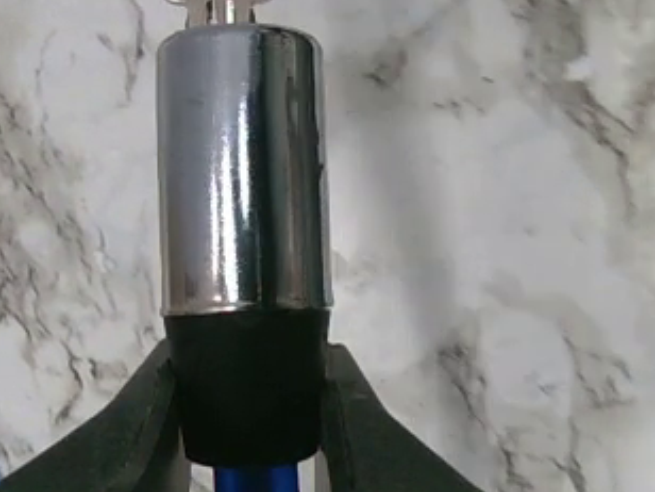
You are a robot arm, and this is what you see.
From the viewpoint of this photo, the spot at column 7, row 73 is 9.2in away.
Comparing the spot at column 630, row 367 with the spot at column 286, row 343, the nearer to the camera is the spot at column 286, row 343.
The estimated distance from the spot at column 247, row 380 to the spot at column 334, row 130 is 5.3in.
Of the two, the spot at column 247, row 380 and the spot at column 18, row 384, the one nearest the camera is the spot at column 247, row 380.
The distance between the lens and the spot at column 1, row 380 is 10.6in.
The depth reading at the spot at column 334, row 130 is 9.2in.
